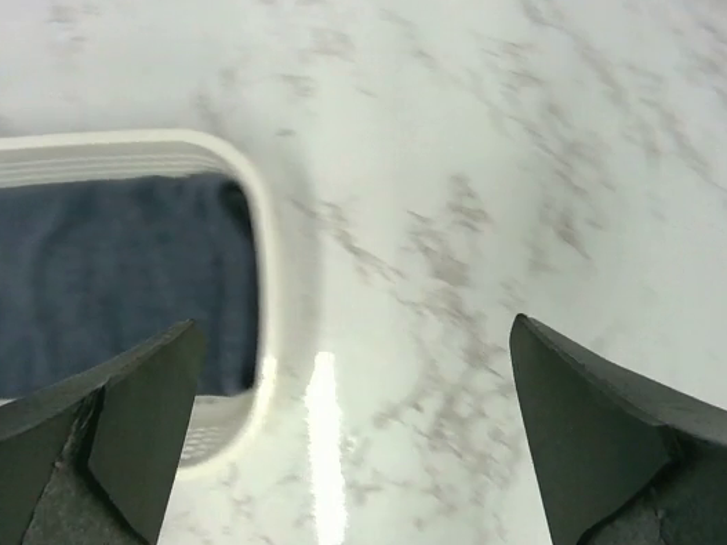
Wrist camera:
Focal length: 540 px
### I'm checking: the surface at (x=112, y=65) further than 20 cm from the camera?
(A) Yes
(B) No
(A)

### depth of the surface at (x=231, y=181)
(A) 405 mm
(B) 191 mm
(A)

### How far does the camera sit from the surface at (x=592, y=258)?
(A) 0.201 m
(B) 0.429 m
(B)

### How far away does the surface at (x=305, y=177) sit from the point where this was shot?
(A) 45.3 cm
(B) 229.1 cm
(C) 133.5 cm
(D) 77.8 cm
(A)

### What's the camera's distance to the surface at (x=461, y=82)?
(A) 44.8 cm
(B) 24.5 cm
(A)

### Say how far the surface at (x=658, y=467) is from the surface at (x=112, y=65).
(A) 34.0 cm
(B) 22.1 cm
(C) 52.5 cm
(C)

